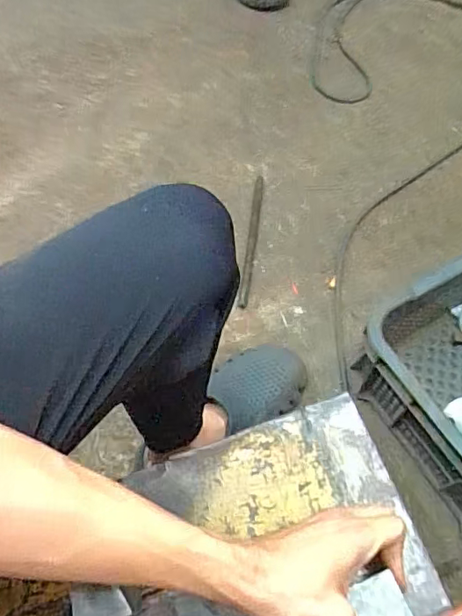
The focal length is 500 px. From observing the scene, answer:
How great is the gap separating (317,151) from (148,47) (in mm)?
490

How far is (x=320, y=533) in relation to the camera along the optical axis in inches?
13.72

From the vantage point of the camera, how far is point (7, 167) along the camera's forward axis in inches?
41.01

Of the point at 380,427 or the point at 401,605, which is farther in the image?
the point at 380,427

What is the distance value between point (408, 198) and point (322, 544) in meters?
0.826

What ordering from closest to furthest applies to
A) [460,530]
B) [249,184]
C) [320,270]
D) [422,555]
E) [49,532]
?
1. [49,532]
2. [422,555]
3. [460,530]
4. [320,270]
5. [249,184]

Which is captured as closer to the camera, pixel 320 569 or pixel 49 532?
pixel 49 532

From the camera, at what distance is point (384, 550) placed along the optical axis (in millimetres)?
360

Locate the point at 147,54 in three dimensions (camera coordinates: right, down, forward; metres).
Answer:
(-0.197, -0.598, 1.167)

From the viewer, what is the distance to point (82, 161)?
40.49 inches

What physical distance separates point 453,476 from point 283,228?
0.524 metres

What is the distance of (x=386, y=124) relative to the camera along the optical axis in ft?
3.627

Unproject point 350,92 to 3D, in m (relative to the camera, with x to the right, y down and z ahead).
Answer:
(0.276, -0.497, 1.140)

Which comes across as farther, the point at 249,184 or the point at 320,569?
the point at 249,184

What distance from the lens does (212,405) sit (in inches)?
28.80

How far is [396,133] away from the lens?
1.092 meters

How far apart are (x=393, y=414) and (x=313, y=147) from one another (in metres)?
0.591

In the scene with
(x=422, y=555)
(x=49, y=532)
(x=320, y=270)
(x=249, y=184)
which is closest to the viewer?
(x=49, y=532)

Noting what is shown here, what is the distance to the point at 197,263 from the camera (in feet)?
1.192

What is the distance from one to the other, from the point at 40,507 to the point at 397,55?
1283 millimetres

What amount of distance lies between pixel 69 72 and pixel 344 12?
0.751 m

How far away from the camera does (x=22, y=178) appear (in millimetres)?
1021

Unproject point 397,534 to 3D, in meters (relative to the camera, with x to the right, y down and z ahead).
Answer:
(0.118, 0.160, 0.359)
